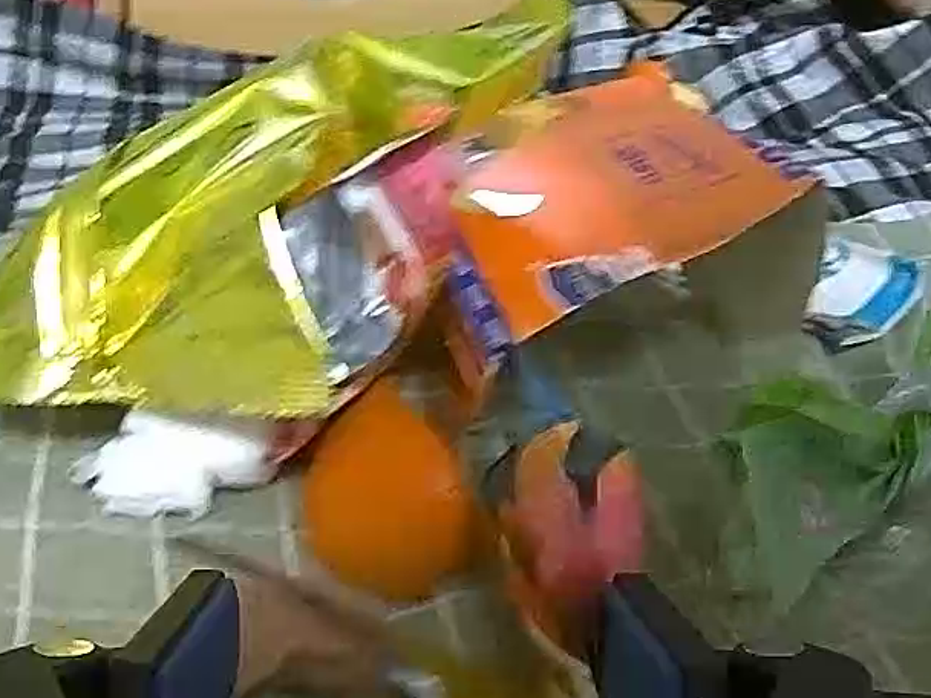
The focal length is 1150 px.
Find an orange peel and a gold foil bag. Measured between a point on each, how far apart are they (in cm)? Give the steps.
Orange peel: at (388, 498), depth ~ 24.0 cm
Gold foil bag: at (219, 230), depth ~ 24.2 cm
Gap in the image plane ~ 6.7 cm
Depth gap = 24.2 - 24.0 = 0.2 cm
Total distance = sqrt(gap in the image plane**2 + depth gap**2) = sqrt(6.7**2 + 0.2**2) = 6.7 cm
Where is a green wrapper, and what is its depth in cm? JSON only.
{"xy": [830, 459], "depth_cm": 25.1}
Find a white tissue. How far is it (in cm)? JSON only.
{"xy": [166, 467], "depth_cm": 25.9}
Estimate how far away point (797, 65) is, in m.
0.641
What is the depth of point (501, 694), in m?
0.204
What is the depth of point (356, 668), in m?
0.211
